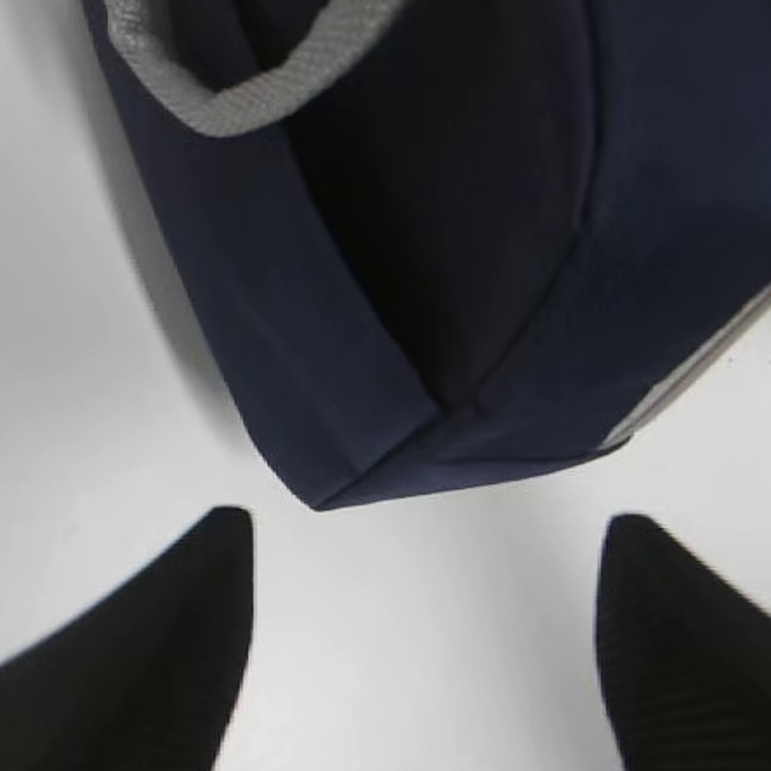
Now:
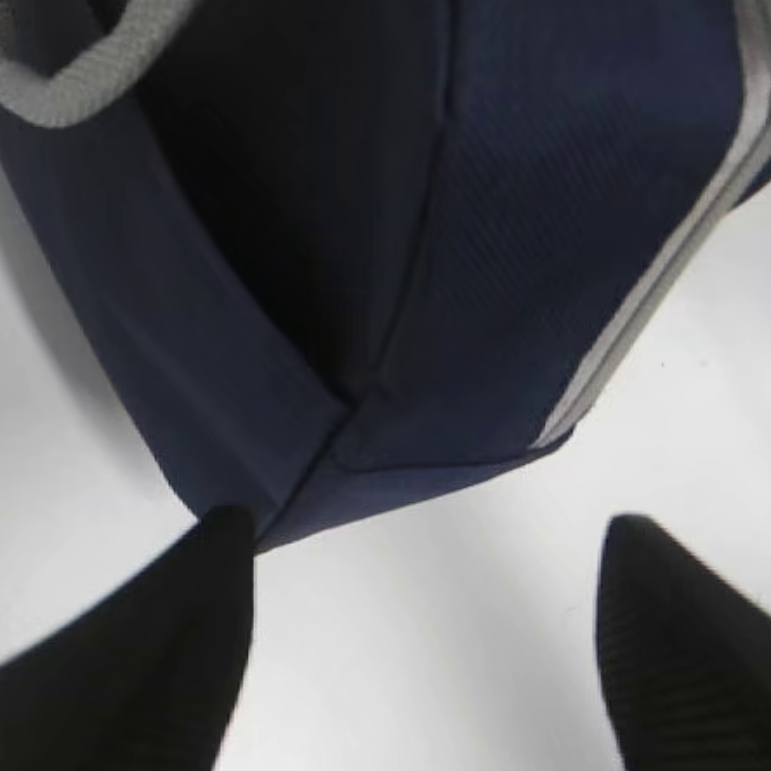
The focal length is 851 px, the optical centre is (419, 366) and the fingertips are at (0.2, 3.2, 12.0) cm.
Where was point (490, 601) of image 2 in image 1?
[536, 581]
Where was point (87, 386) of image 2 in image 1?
[191, 358]
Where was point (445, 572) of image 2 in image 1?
[497, 548]
